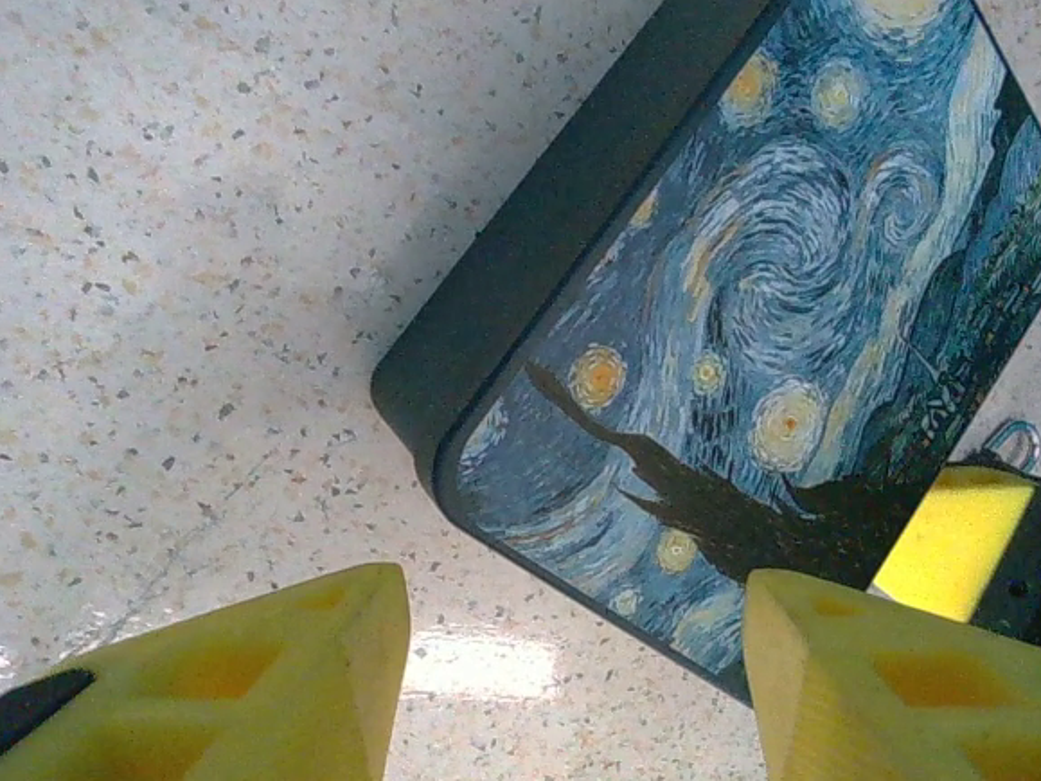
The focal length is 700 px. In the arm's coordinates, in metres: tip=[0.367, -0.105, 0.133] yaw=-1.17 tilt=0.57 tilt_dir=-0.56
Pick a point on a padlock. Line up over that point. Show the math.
Padlock: pixel (1014, 443)
Where the gripper would land: (462, 495)
Offset right in the picture ≈ 0.302 m
Offset up in the picture ≈ -0.050 m, ignoring height (the point only appears above the landing spot because of the viewpoint)
Picture right, in the arm's axes = (cos(yaw), sin(yaw)) = (cos(-1.17), sin(-1.17)) = (0.390, -0.921)
Picture up, in the arm's axes = (-sin(yaw), cos(yaw)) = (0.921, 0.390)
Move = offset right × picture right + offset up × picture up = 0.302 × (0.390, -0.921) + (-0.050) × (0.921, 0.390) = (0.072, -0.298) m
New position = tip + move = (0.367, -0.105) + (0.072, -0.298) = (0.439, -0.403) m
Distance to move = √(0.072² + (-0.298)²) = 0.307 m
Lined up before the move (within 0.02 m)? 0.307 ≥ 0.02, so no
